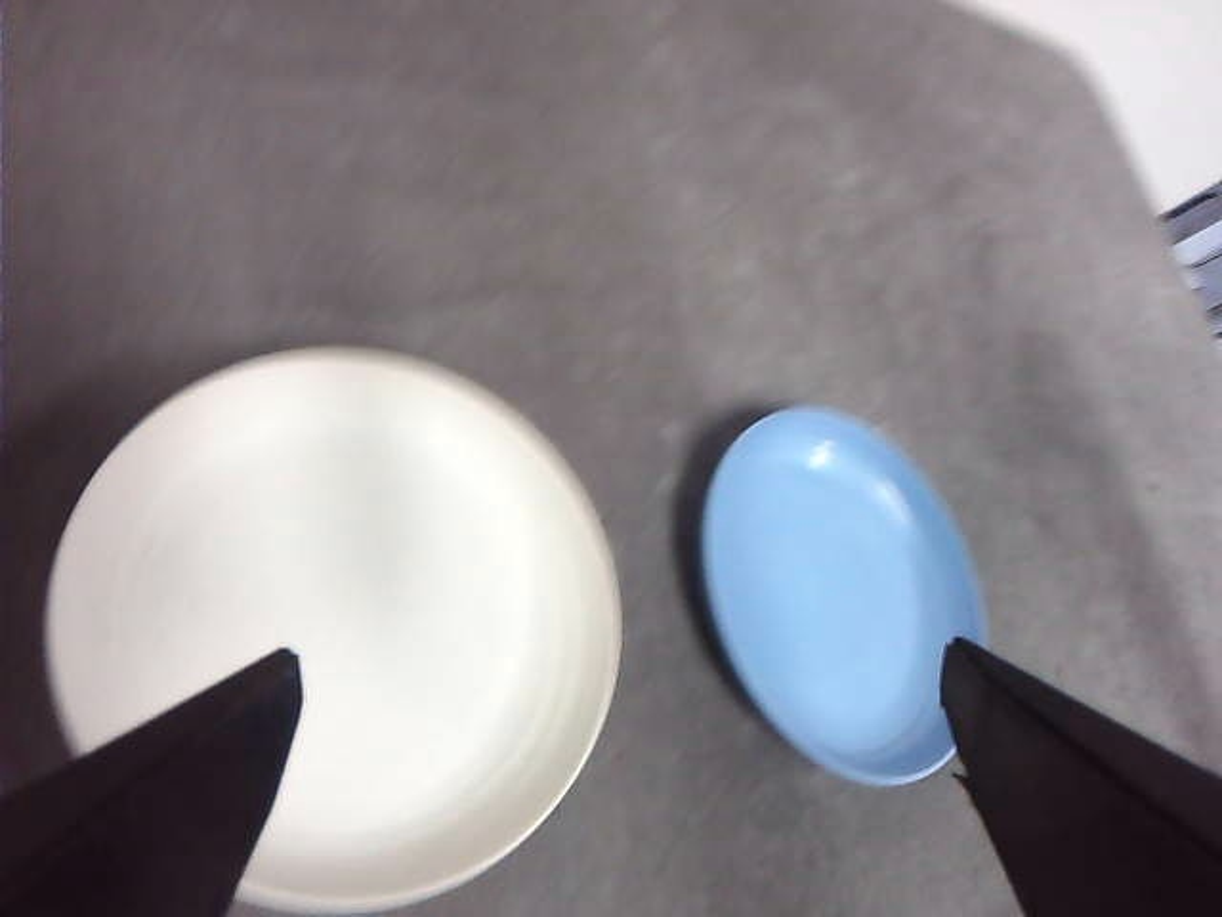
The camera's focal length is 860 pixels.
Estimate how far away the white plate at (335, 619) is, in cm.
30.4
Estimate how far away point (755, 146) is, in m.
0.601
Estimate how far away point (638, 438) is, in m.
0.446
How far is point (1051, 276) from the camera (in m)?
0.773
